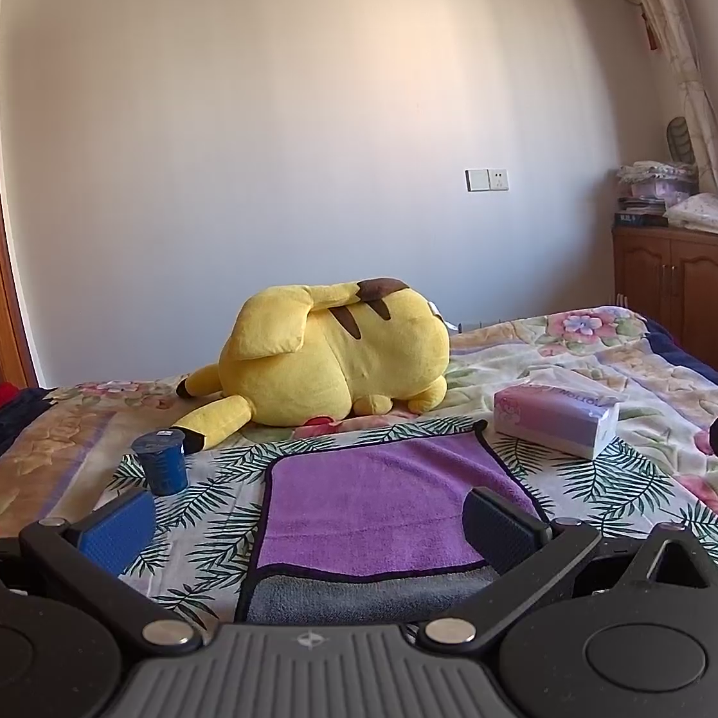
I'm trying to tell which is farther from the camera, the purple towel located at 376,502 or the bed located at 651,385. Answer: The bed
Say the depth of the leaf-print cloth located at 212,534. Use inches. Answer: About 18.5 inches
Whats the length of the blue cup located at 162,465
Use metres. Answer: About 0.081 metres
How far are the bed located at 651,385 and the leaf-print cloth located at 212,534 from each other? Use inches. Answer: About 29.8 inches
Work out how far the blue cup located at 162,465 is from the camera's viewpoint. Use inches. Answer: About 21.5 inches
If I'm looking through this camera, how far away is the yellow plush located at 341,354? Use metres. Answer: About 0.762 metres
